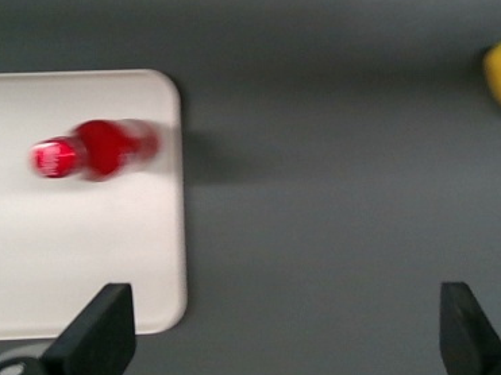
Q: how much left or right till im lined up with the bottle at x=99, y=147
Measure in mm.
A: Probably 157 mm left.
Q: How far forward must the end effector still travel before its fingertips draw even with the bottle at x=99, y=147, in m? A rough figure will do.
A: 0.24 m from the fingertips.
